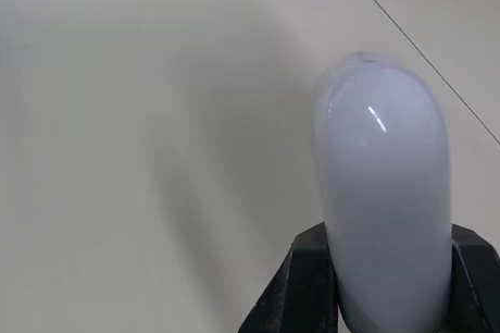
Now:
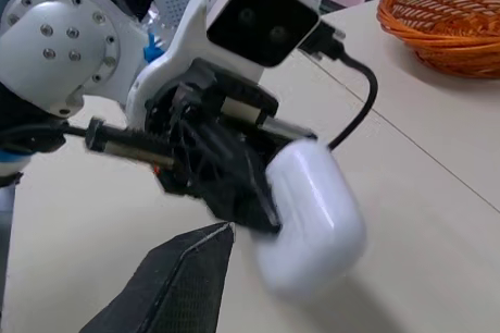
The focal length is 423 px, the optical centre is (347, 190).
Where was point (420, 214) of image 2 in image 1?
hidden
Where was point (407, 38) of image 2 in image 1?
out of view
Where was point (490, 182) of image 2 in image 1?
[457, 62]
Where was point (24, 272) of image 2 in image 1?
out of view
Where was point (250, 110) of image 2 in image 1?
out of view
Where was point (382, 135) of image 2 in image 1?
out of view
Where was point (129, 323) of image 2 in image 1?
on the gripper
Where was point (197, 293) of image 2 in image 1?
on the gripper
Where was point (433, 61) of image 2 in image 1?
out of view
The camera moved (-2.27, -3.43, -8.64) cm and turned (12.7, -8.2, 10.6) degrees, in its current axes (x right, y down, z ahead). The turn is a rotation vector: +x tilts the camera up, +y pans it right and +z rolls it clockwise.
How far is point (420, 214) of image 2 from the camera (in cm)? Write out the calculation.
Match in image 1: hidden, so can't triangulate
Depth ~ 36.1 cm
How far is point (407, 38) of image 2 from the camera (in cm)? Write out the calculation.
Match in image 1: out of view, so can't triangulate
Depth ~ 52.7 cm
